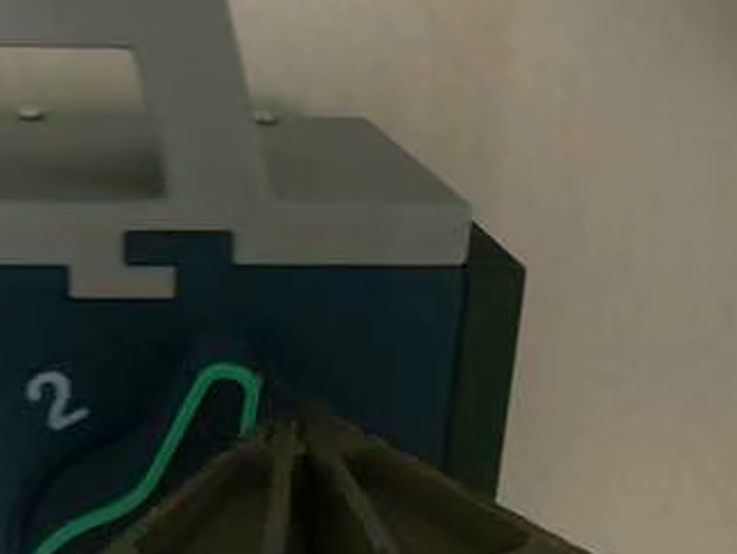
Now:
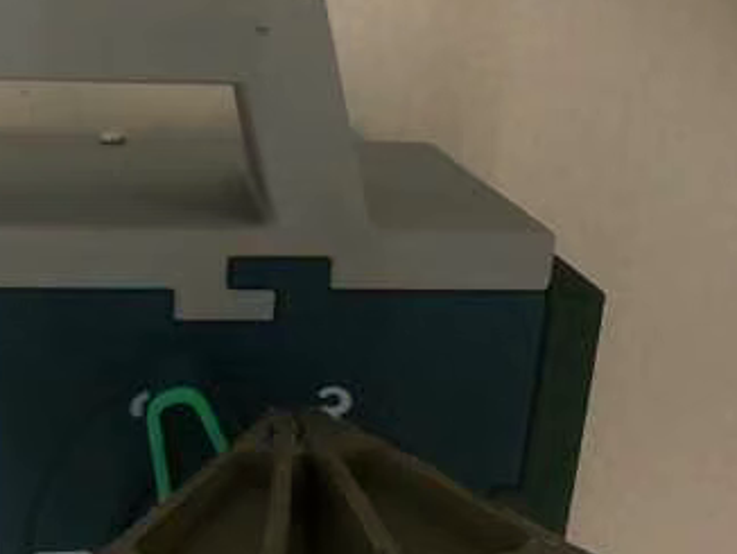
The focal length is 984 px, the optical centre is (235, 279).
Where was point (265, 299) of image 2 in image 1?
[165, 276]
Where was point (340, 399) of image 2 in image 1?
[247, 380]
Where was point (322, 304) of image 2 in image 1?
[224, 280]
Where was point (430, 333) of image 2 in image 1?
[341, 311]
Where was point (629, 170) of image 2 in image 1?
[577, 147]
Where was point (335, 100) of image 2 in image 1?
[232, 64]
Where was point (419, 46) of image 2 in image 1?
[355, 18]
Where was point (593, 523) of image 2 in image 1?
[548, 511]
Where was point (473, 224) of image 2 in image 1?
[386, 196]
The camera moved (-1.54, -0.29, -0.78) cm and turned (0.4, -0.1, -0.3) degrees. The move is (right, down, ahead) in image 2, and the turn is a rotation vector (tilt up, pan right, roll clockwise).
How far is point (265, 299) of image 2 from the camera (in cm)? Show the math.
Match in image 1: (165, 276)
Lens distortion: small
Without the rotation = (165, 276) rotated by (-0.4, 0.1, 0.3) degrees = (167, 283)
Shift in x = 167 - 265 = -98 px
Pixels from centre = 167 - 235 = -68 px
Depth = (focal length * move right - pixels from centre * move ahead) / shift = (984 * (-1.54) - (-68) * (-0.78)) / (-98) = (-1515.36 - 53.04) / (-98) = -1568.4 / (-98) = 16.0 cm
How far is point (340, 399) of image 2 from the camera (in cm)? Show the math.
Match in image 1: (247, 380)
Lens distortion: small
Without the rotation = (247, 380) rotated by (-0.4, 0.1, 0.3) degrees = (248, 387)
Shift in x = 248 - 340 = -92 px
Pixels from centre = 248 - 235 = 13 px
Depth = (focal length * move right - pixels from centre * move ahead) / shift = (984 * (-1.54) - 13 * (-0.78)) / (-92) = (-1515.36 - (-10.14)) / (-92) = -1505.22 / (-92) = 16.4 cm
